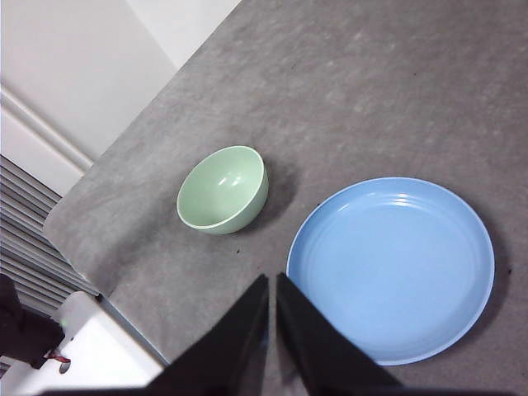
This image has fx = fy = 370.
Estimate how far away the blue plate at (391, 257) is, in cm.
38.0
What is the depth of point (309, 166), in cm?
51.8
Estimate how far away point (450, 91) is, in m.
0.483
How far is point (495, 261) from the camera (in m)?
0.348
